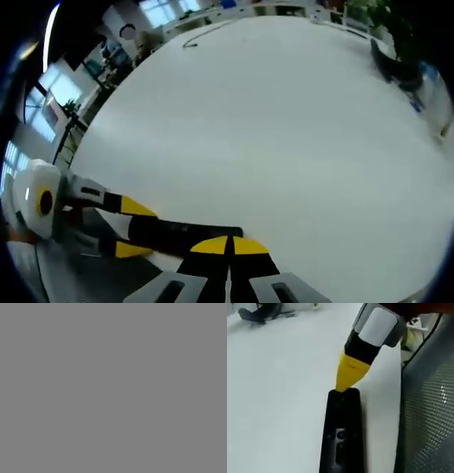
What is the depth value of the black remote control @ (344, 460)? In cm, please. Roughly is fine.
11 cm
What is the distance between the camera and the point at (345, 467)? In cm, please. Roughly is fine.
11 cm
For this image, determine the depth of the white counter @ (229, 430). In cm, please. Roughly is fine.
16 cm
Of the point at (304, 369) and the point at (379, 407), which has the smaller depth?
The point at (379, 407)
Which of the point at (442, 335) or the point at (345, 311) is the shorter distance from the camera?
The point at (442, 335)
